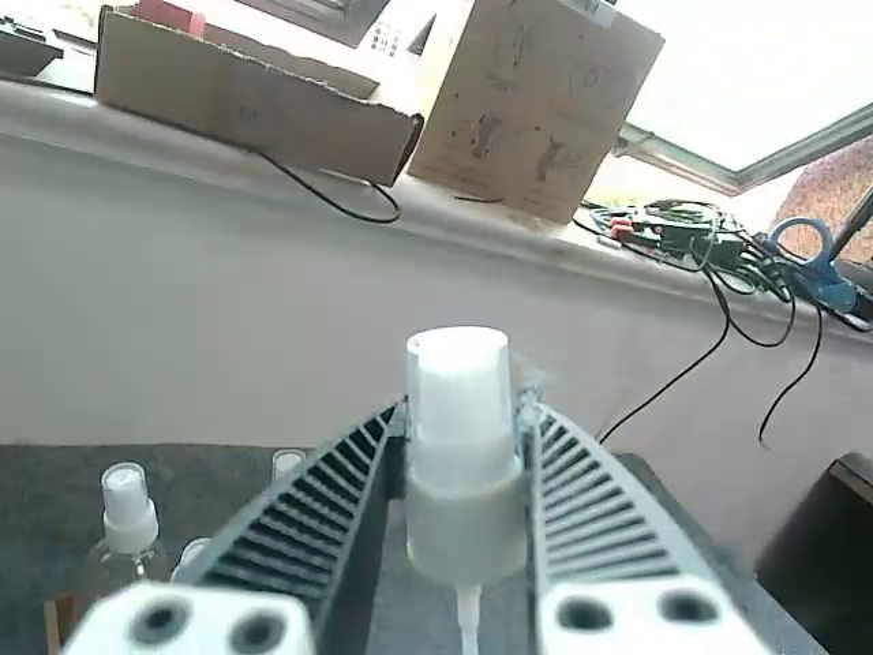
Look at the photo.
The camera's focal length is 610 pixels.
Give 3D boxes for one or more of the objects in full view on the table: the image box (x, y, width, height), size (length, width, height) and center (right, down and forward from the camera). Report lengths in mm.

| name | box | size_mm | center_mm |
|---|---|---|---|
| clear spray bottle | [80, 463, 91, 146] | [38, 14, 147] | [-156, 133, 307] |

